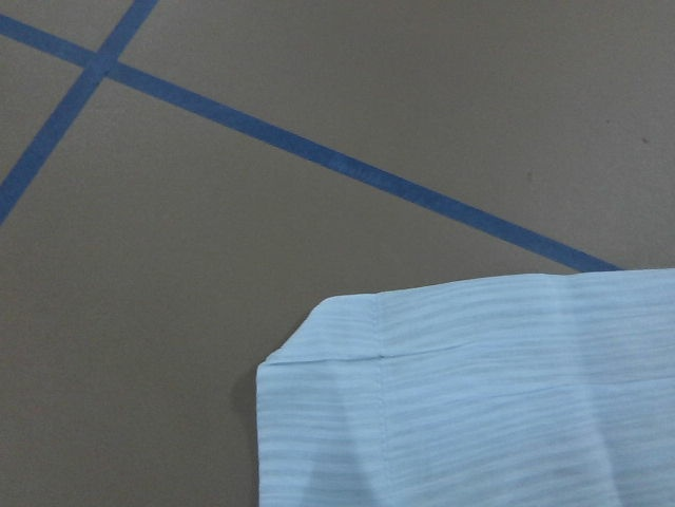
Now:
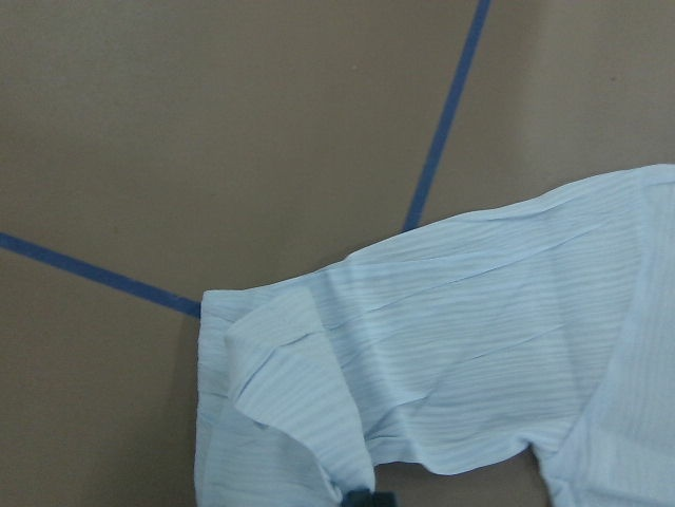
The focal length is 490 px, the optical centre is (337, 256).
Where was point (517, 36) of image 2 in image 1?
out of view
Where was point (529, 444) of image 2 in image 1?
out of view
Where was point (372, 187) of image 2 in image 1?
out of view
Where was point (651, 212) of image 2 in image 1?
out of view
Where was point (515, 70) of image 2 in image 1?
out of view
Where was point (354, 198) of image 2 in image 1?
out of view
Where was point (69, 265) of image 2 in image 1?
[480, 222]
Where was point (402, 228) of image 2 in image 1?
out of view
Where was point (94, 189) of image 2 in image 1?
[490, 116]
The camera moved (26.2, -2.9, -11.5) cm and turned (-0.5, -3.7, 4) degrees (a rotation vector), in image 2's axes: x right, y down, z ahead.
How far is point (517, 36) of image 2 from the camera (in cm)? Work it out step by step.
Match in image 1: out of view, so can't triangulate
Depth ≈ 41.1 cm
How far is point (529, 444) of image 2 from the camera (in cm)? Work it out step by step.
Match in image 1: out of view, so can't triangulate
Depth ≈ 30.7 cm
